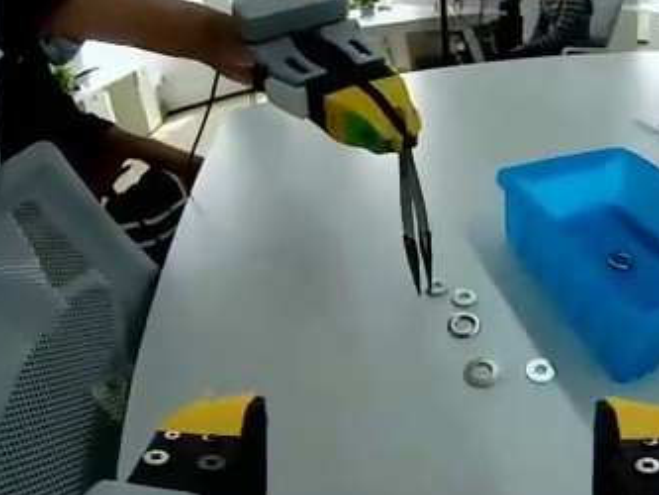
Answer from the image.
Compute the depth of the washers at (464, 323) in camera coordinates. Use millimetres.

Roughly 233 mm.

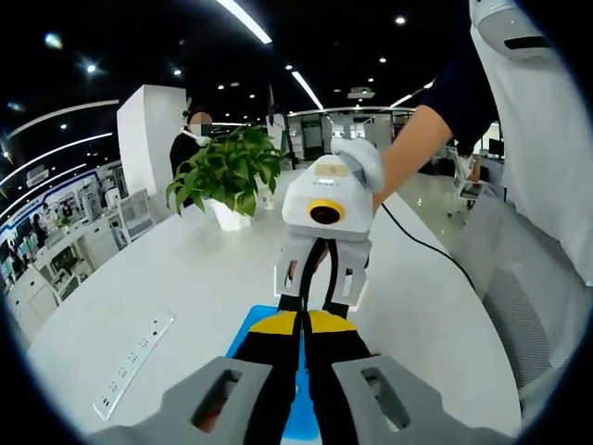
Compute the depth of the spot at pixel (174, 113) in camera coordinates. Use millimetres.

Roughly 2459 mm.

